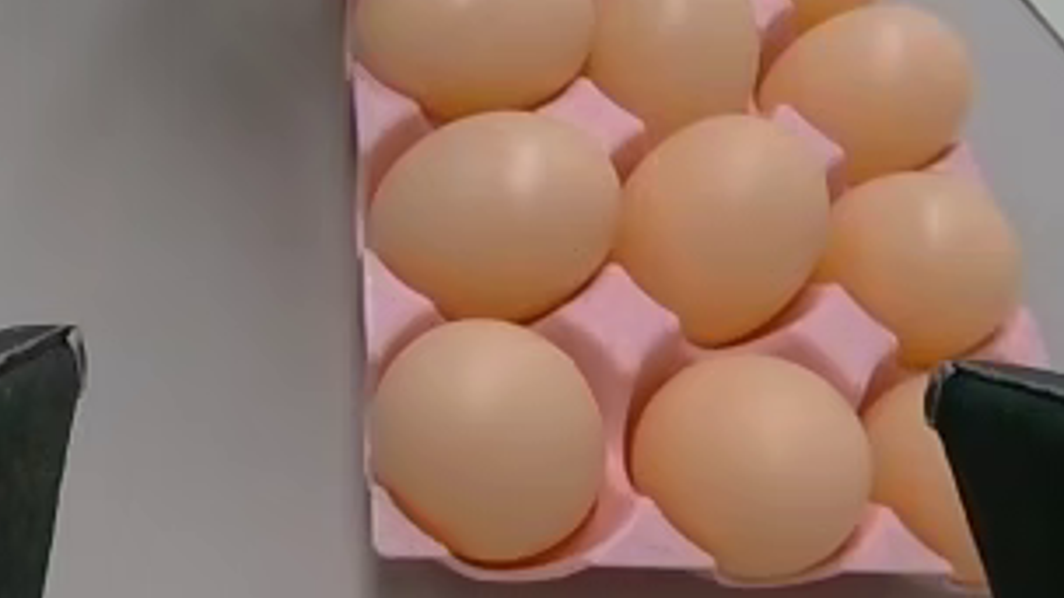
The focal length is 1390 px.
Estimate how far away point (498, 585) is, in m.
0.253
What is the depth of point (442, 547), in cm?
22.5
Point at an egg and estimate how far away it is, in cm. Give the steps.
Location: (484, 424)
Opposite edges: (402, 349), (580, 527)
Size in the image = √((580 − 402)² + (527 − 349)²) = 252 px
Actual size ≈ 4.2 cm
Depth = focal length × actual size / size in the image = 1390 × 4.2 / 252 = 23.2 cm
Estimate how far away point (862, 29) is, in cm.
30.8
